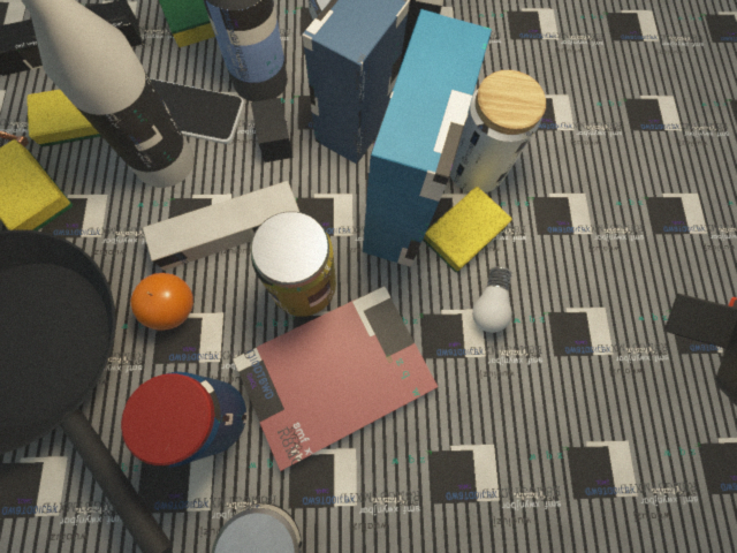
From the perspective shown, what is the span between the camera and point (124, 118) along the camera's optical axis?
452mm

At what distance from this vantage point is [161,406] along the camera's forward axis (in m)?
0.382

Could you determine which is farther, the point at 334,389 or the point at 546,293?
the point at 546,293

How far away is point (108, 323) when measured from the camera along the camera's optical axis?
52.5 centimetres

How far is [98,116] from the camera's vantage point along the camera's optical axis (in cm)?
44.3

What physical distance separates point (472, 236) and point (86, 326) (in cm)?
46.4

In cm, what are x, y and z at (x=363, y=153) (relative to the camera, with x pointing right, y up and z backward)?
(-0.7, 16.2, -60.2)

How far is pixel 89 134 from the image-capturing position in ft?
1.934

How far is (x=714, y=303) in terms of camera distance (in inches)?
7.73

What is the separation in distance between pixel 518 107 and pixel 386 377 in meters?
0.319

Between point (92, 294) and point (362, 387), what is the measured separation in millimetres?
334

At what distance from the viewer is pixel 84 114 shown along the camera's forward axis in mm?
448

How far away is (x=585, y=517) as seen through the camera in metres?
0.494

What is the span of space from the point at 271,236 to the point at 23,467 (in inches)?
14.57

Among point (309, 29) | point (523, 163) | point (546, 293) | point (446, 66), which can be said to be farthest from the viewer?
point (523, 163)

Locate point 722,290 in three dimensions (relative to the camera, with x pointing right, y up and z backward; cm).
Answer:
(44.6, -1.8, -57.6)

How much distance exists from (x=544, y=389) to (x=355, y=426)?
22.4 centimetres

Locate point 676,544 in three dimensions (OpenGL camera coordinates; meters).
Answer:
(0.331, -0.288, -0.491)

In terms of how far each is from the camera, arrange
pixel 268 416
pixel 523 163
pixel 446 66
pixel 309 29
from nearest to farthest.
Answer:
pixel 446 66 < pixel 309 29 < pixel 268 416 < pixel 523 163

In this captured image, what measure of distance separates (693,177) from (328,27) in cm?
52.4

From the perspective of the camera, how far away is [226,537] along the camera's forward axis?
44.4 cm

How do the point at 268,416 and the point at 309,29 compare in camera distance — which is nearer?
the point at 309,29

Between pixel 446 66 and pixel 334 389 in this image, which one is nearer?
pixel 446 66
